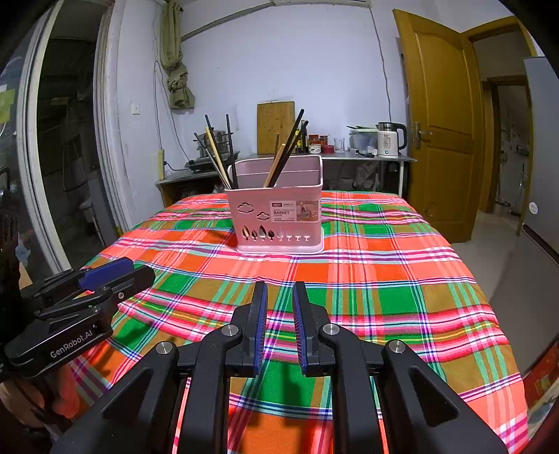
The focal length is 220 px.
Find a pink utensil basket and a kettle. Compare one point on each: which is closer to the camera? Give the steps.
Pink utensil basket: at (278, 219), depth: about 32.4 cm
Kettle: at (389, 147), depth: about 116.3 cm
Comparison: 32.4 < 116.3
Closer to the camera: pink utensil basket
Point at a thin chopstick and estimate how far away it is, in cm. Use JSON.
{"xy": [233, 170], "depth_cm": 34.2}
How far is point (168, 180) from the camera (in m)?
1.396
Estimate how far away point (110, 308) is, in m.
0.101
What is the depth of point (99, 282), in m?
0.138
